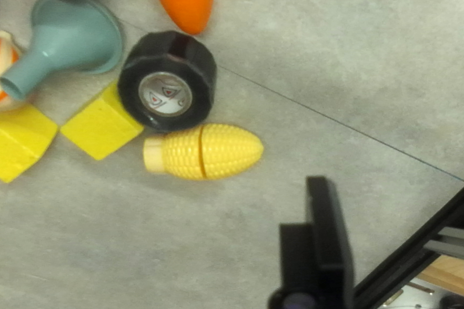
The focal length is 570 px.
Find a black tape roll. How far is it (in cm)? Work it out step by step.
Position in the image: (169, 69)
Endpoints: (123, 66), (213, 96)
Size in pixels = sqrt((213 - 123)^2 + (96 - 66)^2) = 95 px
Actual size ≈ 5.3 cm
Distance = focal length * actual size / size in pixels = 570 * 5.3 / 95 = 31.8 cm
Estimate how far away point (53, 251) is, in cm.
48.4
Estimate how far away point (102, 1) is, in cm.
32.7
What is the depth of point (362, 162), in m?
0.407
